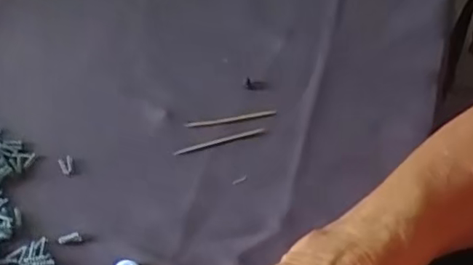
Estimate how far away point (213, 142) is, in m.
0.374
